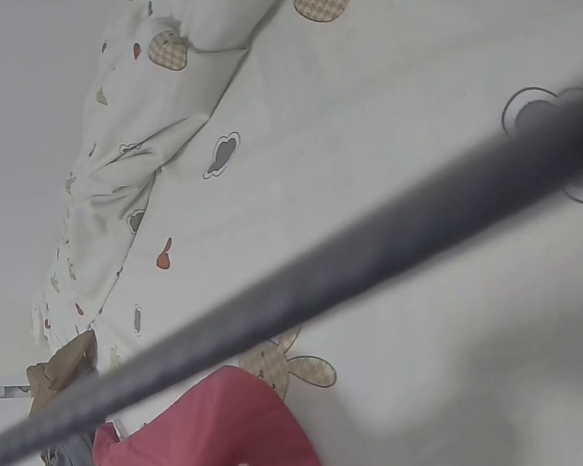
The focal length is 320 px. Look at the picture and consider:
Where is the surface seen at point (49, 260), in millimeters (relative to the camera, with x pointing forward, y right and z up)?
(1043, -947, -64)

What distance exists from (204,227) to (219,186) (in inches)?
1.56

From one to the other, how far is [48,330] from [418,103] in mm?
1378

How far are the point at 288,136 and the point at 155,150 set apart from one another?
19.1 cm

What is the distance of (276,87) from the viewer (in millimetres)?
233

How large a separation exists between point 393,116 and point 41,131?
0.948 meters

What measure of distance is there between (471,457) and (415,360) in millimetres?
45

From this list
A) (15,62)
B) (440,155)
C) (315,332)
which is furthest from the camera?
(15,62)

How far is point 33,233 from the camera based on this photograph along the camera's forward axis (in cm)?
93.0

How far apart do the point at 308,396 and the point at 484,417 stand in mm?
94

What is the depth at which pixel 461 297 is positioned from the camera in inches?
4.75

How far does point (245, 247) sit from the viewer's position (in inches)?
9.10

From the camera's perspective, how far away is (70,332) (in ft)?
2.816

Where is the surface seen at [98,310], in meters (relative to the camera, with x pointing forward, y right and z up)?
(0.631, -0.440, -0.164)

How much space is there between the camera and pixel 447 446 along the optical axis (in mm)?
106

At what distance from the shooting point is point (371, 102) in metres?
0.171

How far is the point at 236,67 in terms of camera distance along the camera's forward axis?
0.909 ft

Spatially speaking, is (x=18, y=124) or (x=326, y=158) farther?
(x=18, y=124)

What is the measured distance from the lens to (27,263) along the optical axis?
3.279ft

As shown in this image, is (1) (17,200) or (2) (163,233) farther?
(1) (17,200)

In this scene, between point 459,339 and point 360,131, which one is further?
point 360,131

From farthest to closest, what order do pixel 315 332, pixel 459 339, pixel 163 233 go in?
pixel 163 233
pixel 315 332
pixel 459 339

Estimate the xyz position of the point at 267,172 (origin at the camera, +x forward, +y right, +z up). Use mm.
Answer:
(225, -15, 41)
